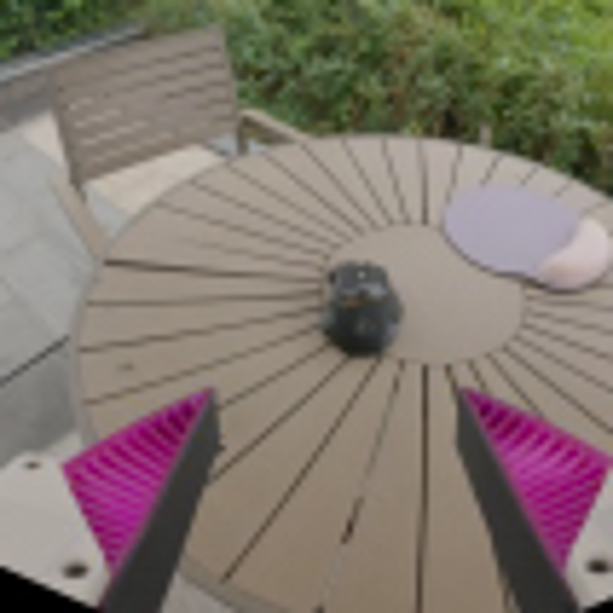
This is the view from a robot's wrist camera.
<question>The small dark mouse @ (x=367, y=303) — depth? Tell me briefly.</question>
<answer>Looks like 52.3 centimetres.</answer>
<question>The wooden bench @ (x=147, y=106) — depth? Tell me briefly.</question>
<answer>Looks like 112.7 centimetres.</answer>
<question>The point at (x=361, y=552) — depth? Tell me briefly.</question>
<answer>Looks like 36.9 centimetres.</answer>
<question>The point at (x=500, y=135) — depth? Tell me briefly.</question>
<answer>Looks like 186.1 centimetres.</answer>
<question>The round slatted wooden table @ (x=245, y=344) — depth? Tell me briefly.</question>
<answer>Looks like 53.6 centimetres.</answer>
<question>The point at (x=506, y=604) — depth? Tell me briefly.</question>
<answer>Looks like 31.7 centimetres.</answer>
